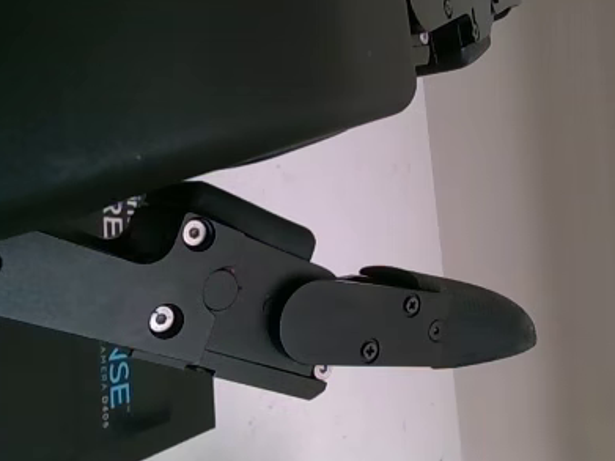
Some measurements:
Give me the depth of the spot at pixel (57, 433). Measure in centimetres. Roughly 15.1 centimetres from the viewpoint.
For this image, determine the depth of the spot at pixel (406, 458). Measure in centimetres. About 39.5 centimetres.
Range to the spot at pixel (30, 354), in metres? 0.147 metres.
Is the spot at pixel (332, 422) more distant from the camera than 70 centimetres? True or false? false
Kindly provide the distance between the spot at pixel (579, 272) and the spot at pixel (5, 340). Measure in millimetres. Straight line: 401 millimetres.
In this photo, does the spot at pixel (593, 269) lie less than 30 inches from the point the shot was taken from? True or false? true
